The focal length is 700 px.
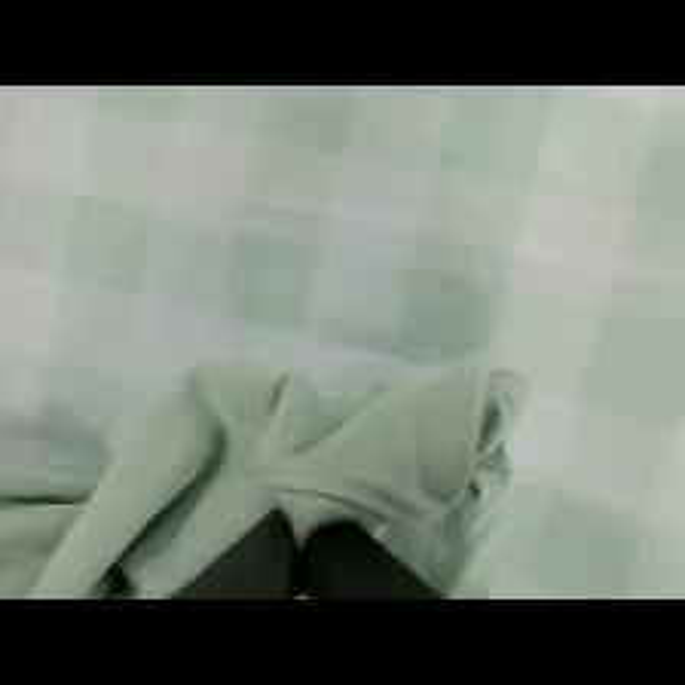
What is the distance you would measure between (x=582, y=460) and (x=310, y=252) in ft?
0.49

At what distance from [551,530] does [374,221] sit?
0.16 meters

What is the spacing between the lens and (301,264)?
1.054 feet

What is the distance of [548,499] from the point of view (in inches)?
11.94

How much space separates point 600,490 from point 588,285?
0.286ft

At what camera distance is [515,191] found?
0.981ft

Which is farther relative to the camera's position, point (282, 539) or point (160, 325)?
point (160, 325)

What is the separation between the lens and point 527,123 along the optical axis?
29.6cm

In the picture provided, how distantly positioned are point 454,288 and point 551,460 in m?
0.09

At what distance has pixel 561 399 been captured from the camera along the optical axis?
0.30 meters

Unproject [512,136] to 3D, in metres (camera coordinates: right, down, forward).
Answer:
(0.091, -0.104, 0.298)

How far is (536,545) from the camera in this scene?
0.999 feet

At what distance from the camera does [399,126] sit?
30.7 cm

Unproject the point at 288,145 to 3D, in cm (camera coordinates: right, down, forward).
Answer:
(-0.4, -10.7, 31.8)

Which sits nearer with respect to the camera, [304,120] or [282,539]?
[282,539]

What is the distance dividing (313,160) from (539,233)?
104 millimetres

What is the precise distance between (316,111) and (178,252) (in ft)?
0.29

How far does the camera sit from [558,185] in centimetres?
29.5

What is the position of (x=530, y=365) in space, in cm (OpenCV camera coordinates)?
(10.0, -0.7, 30.2)

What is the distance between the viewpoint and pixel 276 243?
323mm

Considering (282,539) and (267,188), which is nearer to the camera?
(282,539)
